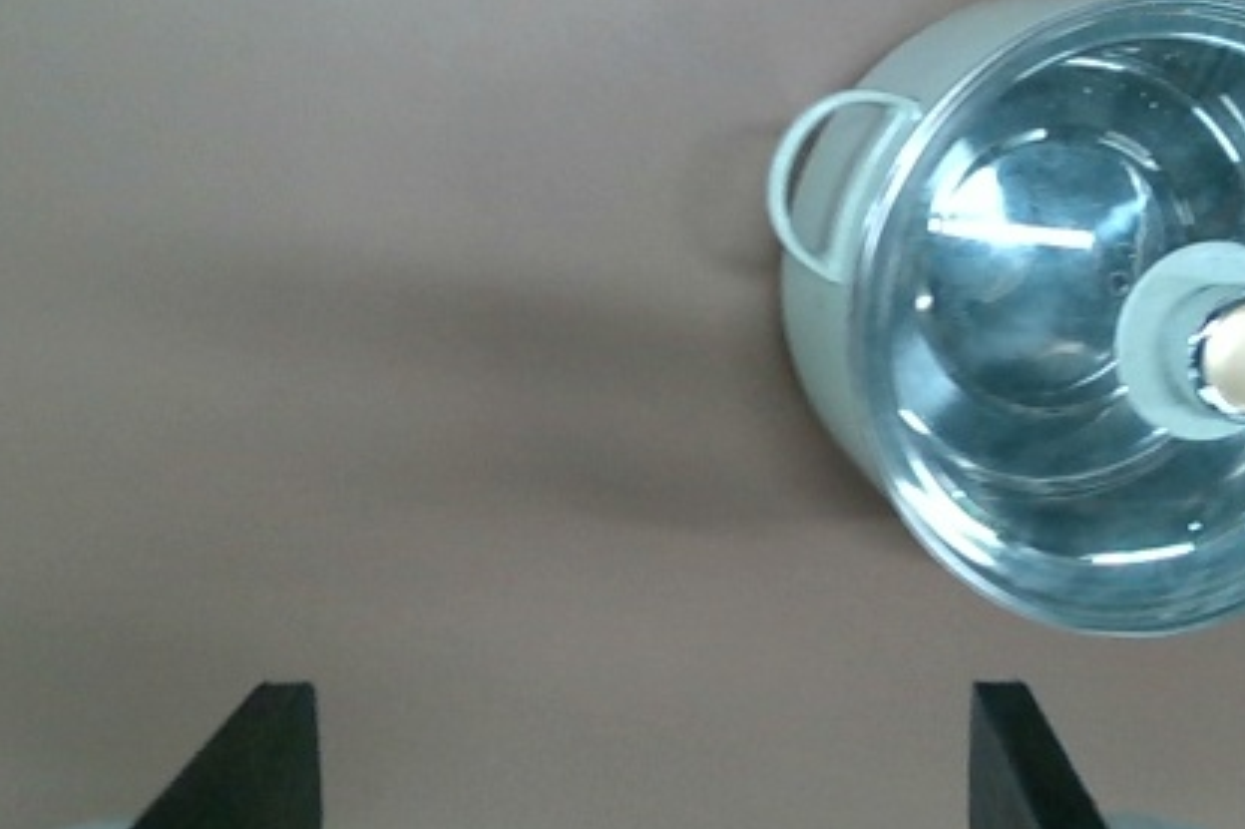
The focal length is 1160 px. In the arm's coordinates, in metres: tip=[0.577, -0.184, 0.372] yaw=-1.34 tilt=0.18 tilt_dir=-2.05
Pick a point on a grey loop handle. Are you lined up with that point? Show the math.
Grey loop handle: at (824, 261)
Where the gripper would land: (584, 247)
Offset right in the image ≈ 0.087 m
Offset up in the image ≈ 0.010 m
Image right, in the arm's axes = (cos(yaw), sin(yaw)) = (cos(-1.34), sin(-1.34)) = (0.229, -0.973)
Image up, in the arm's axes = (-sin(yaw), cos(yaw)) = (0.973, 0.229)
Move = offset right × image right + offset up × image up = 0.087 × (0.229, -0.973) + 0.010 × (0.973, 0.229) = (0.030, -0.082) m
Goal = tip + move = (0.577, -0.184) + (0.030, -0.082) = (0.607, -0.266) m
Distance to move = √(0.030² + (-0.082)²) = 0.087 m
Lined up (within 0.02 m)? 0.087 ≥ 0.02, so no
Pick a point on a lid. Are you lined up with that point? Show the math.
Lid: at (1150, 318)
Where the gripper would land: (584, 247)
Offset right in the image ≈ 0.187 m
Offset up in the image ≈ -0.004 m
Image right, in the arm's axes = (cos(yaw), sin(yaw)) = (cos(-1.34), sin(-1.34)) = (0.229, -0.973)
Image up, in the arm's axes = (-sin(yaw), cos(yaw)) = (0.973, 0.229)
Move = offset right × image right + offset up × image up = 0.187 × (0.229, -0.973) + (-0.004) × (0.973, 0.229) = (0.039, -0.183) m
Goal = tip + move = (0.577, -0.184) + (0.039, -0.183) = (0.616, -0.367) m
Distance to move = √(0.039² + (-0.183)²) = 0.187 m
Lined up (within 0.02 m)? 0.187 ≥ 0.02, so no
